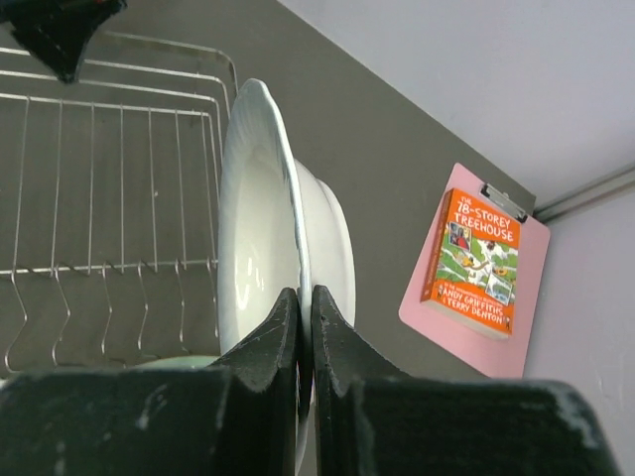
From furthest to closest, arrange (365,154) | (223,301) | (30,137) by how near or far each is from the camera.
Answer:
(365,154), (30,137), (223,301)

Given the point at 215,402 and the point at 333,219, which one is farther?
the point at 333,219

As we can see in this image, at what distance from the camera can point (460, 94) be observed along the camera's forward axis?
0.63 m

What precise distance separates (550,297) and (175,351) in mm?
563

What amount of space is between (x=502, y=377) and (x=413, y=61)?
50.0 centimetres

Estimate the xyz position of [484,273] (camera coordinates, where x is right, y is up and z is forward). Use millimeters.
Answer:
(245, -47, 568)

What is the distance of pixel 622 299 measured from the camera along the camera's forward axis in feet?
1.66

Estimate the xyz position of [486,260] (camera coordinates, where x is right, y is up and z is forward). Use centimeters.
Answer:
(25.3, -2.8, 57.9)

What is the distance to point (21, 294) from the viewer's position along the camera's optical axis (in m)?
0.37

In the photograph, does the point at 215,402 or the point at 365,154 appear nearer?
the point at 215,402

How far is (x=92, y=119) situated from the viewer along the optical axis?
17.70 inches

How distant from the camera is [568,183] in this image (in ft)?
2.22

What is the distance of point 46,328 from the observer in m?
0.37

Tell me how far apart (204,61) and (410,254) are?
1.303 feet

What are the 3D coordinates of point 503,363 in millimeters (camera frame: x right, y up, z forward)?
(269, -177, 558)

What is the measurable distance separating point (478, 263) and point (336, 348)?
0.54m

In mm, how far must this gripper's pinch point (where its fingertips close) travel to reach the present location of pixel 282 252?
84

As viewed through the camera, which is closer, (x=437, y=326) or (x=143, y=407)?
(x=143, y=407)

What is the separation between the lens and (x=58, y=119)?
0.44m

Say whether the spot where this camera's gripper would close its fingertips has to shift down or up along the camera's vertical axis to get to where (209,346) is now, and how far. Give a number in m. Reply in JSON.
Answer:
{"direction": "down", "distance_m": 0.093}

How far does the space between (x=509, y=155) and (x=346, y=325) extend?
2.264ft

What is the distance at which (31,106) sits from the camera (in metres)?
0.43

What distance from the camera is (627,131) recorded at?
0.56 metres

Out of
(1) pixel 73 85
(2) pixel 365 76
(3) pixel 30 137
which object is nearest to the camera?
(3) pixel 30 137

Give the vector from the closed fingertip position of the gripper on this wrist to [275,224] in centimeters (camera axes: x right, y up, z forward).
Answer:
(-2.2, 3.0, 8.6)

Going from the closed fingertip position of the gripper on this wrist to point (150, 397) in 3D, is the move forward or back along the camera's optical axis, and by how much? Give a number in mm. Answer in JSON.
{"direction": "back", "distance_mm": 116}

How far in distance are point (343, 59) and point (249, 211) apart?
49.4 centimetres
